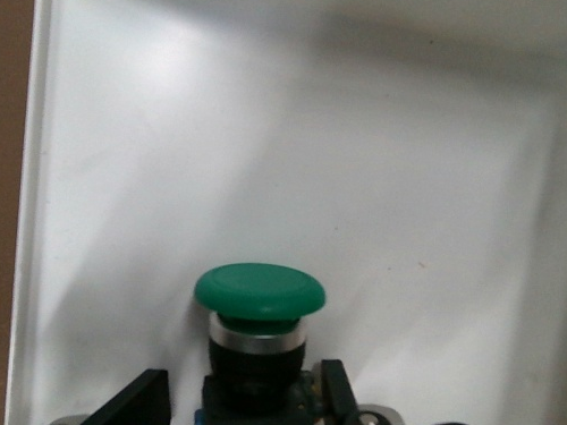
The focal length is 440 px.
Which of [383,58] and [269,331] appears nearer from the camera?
[269,331]

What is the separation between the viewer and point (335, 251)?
152mm

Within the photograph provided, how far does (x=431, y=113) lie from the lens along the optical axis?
0.16 m

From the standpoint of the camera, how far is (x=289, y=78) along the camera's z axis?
144 mm

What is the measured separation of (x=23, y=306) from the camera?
13.4 cm

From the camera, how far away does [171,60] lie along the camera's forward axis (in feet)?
0.45

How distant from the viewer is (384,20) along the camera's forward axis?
14.9cm

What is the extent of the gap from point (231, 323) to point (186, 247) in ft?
0.11

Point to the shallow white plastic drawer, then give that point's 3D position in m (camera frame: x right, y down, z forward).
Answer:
(31, 230), at (-0.078, 0.006, 0.132)

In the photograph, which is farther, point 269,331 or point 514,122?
point 514,122

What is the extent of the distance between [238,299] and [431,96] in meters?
0.10

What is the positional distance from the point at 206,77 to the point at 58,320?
0.298ft

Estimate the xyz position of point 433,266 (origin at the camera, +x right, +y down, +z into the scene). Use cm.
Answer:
(5.5, 2.0, 16.2)

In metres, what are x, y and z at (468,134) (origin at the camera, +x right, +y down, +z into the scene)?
(0.066, -0.028, 0.159)

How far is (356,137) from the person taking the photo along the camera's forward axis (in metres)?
0.15

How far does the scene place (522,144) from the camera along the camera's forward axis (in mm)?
163

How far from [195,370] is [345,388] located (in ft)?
0.17

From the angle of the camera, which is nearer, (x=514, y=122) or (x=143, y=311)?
(x=143, y=311)
